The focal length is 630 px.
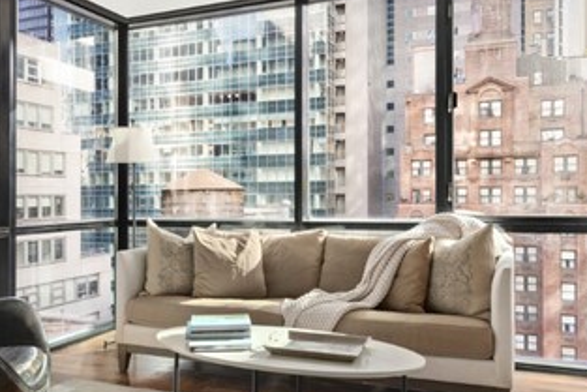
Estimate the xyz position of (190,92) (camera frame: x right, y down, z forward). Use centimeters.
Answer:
(-84, -83, 501)

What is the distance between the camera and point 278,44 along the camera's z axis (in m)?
4.70

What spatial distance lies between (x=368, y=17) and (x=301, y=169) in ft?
3.86

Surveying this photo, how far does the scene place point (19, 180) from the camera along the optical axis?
4.05m

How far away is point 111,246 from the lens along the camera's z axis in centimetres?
507

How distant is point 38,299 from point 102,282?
26.8 inches

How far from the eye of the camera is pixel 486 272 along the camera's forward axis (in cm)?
329

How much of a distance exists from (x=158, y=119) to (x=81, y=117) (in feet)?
2.14

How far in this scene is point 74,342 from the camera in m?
4.45

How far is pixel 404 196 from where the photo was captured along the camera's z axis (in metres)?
4.33

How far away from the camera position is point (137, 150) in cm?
449

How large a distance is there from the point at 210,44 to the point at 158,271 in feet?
6.54

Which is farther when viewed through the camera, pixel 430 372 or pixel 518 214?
pixel 518 214

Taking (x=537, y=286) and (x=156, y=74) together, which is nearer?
(x=537, y=286)

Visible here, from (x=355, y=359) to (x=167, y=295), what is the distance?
5.54 feet

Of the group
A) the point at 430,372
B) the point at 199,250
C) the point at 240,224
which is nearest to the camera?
the point at 430,372

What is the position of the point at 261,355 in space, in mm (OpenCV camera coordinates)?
(-136, 657, 2589)

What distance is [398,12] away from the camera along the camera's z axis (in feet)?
14.3

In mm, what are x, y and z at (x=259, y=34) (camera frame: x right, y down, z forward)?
(-266, -1232, 4771)

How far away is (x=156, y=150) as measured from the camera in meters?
4.84

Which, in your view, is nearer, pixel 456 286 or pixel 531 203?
pixel 456 286

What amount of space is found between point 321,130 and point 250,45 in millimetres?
892

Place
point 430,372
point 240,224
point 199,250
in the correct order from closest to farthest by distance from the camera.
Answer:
point 430,372
point 199,250
point 240,224
